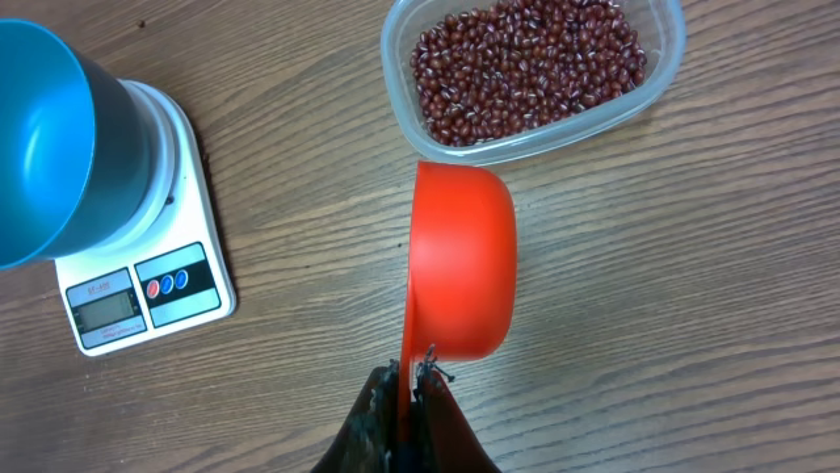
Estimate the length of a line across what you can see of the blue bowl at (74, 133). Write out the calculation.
Real size ≈ 12.9 cm
Opposite edges: (75, 51), (75, 251)
Size in the image = 251 − 51 = 200 px
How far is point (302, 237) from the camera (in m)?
0.338
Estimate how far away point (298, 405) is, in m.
0.330
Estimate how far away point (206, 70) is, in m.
0.368
